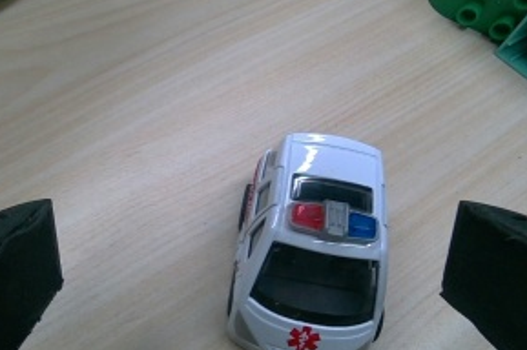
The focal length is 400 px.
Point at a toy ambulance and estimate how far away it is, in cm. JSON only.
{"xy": [310, 263], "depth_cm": 10.5}
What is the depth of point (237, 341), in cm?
11.6
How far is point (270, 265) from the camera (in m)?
0.106
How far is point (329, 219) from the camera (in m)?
0.103
